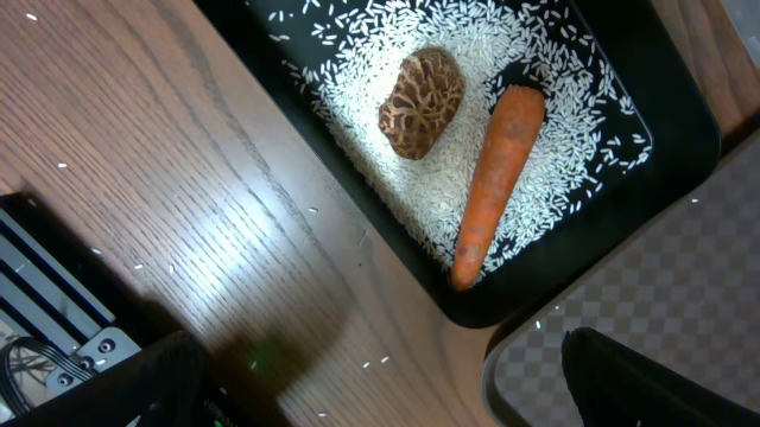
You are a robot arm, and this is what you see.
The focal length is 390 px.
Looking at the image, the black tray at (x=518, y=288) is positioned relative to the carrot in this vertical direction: down.
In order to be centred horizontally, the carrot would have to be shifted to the left.
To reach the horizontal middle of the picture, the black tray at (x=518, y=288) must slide left.
